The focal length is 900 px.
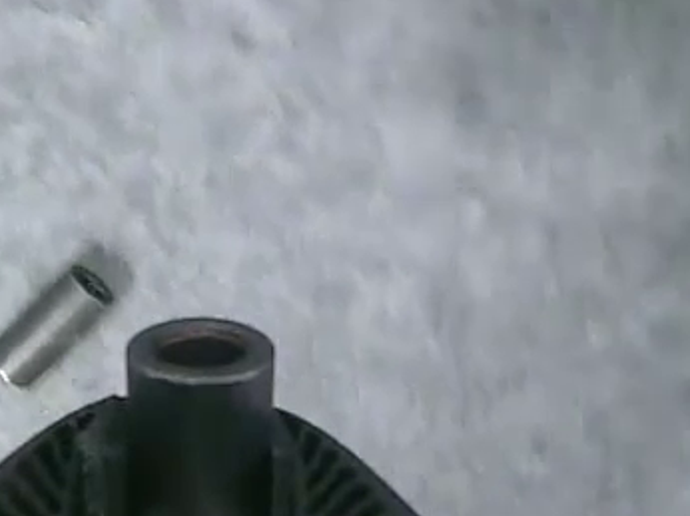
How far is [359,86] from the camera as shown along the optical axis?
24.6 centimetres

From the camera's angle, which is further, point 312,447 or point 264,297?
point 264,297

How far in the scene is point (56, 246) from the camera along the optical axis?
246mm

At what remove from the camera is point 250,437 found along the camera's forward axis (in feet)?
0.367

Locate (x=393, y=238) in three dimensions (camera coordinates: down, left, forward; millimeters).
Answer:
(-6, -14, 255)

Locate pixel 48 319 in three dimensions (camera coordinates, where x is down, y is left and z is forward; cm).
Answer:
(1.7, 7.9, 23.5)

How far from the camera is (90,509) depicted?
0.352 feet

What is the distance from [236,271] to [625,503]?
0.135 metres

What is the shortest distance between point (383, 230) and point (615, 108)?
0.228 feet

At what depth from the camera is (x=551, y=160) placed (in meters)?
0.255

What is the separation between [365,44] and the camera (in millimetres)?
244

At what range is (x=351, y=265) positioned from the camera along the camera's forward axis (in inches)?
10.04

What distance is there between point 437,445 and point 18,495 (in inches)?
7.17

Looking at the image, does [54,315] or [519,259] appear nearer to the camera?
[54,315]

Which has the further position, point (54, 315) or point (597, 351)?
point (597, 351)

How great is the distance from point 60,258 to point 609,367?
160 millimetres

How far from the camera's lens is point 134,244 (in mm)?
248

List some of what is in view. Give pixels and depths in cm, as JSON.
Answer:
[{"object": "fuzzy grey table", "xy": [589, 104], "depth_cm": 25.3}, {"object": "matte black tubular sleeve", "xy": [200, 377], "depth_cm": 10.7}]
